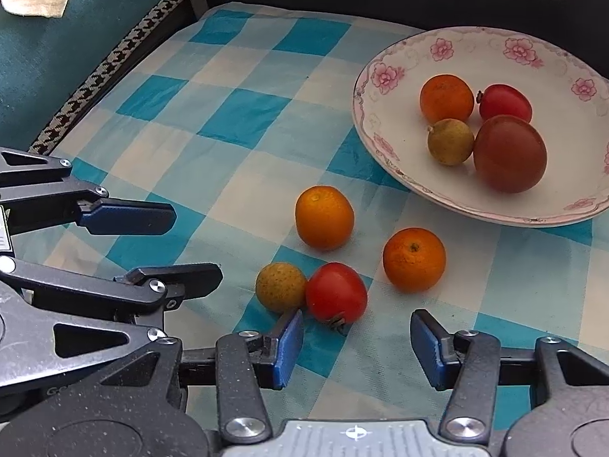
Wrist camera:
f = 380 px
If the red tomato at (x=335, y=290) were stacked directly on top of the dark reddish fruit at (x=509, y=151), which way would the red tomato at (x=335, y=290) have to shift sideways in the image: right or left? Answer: right
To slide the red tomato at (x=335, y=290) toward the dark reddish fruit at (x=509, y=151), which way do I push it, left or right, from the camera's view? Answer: right
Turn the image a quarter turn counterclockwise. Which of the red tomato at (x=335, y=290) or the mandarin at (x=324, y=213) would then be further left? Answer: the mandarin
